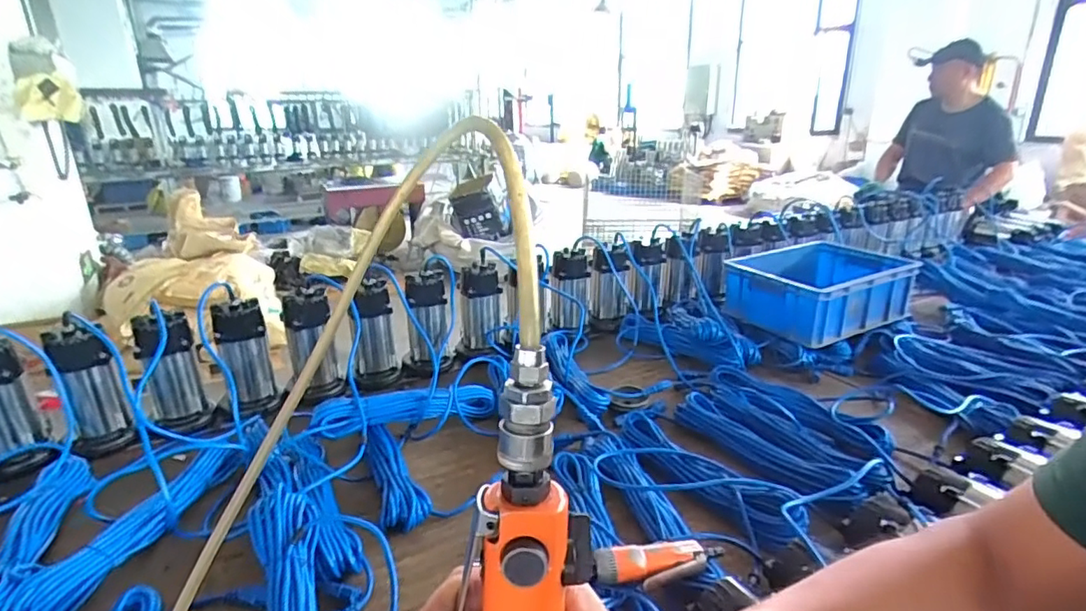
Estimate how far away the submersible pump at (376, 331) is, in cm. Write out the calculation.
Opposite edges: (369, 273), (375, 391)
True size ~ 26.7 cm
Size in the image = sqrt((375 - 369)**2 + (391 - 273)**2) = 118 px
Focal length ~ 560 px
Distance from the camera = focal length * true size / size in the image = 560 * 26.7 / 118 = 126.7 cm
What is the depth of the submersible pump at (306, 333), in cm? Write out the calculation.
Opposite edges: (299, 287), (320, 402)
True size ~ 24.9 cm
Size in the image = sqrt((320 - 299)**2 + (402 - 287)**2) = 117 px
Distance from the camera = focal length * true size / size in the image = 560 * 24.9 / 117 = 119.2 cm
